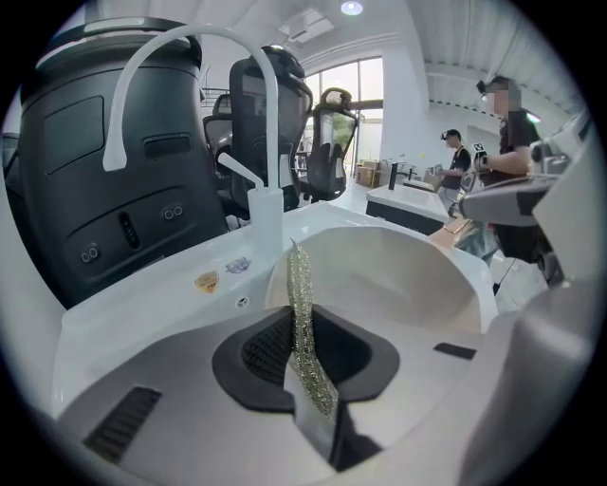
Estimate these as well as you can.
The camera's distance to the spot at column 185, row 229 is greater than its distance to the spot at column 180, row 325 by 18.4 centimeters.
The camera is separated from the spot at column 315, row 356 by 8.7 centimeters.
Of the spot at column 336, row 147 and the spot at column 308, row 286, the camera is closer to the spot at column 308, row 286.
